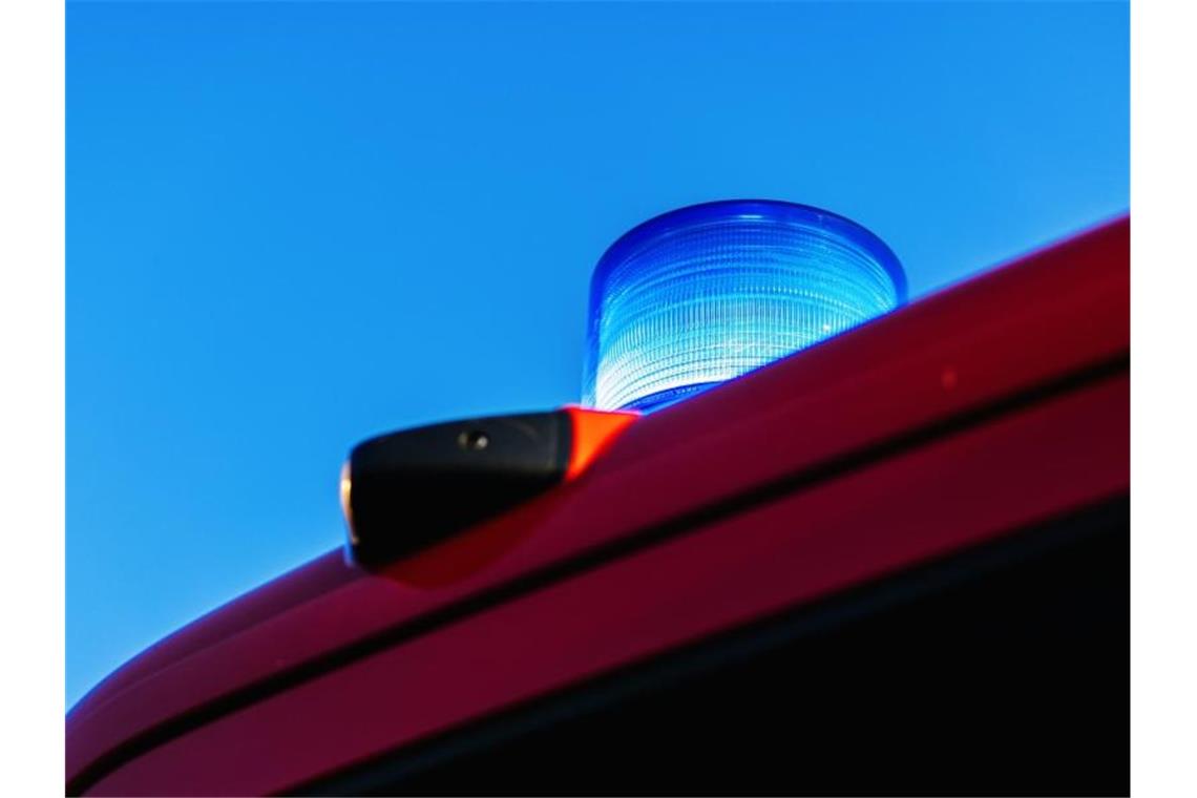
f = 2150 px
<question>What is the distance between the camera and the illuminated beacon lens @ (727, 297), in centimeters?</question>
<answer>The camera is 97.5 centimeters from the illuminated beacon lens @ (727, 297).</answer>
